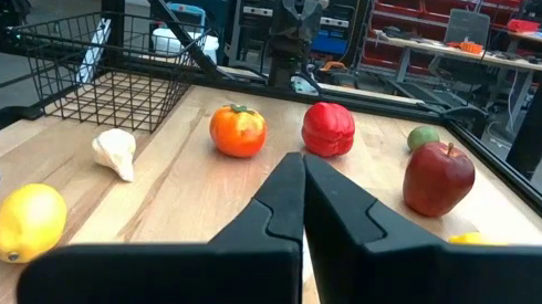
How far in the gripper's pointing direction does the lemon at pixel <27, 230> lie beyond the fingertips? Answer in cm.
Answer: Approximately 11.7cm.
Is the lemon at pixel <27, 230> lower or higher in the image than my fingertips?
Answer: Lower.
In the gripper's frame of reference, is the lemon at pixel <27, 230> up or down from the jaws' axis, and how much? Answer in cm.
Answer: Down by 12.2cm.
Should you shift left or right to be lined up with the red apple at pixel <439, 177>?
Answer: Right.
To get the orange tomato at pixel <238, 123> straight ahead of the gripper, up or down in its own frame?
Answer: Down.
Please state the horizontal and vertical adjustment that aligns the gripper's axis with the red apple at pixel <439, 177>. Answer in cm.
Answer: Right by 17.8cm and down by 16.0cm.
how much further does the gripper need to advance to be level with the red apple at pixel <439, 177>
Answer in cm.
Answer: Approximately 25.2cm.
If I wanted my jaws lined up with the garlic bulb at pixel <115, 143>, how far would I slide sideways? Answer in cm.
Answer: Left by 18.7cm.
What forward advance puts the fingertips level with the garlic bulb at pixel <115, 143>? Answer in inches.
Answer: Approximately 10.5in.
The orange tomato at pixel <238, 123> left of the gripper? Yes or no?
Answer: Yes.
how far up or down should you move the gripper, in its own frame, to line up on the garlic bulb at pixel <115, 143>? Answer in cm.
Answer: Down by 12.5cm.
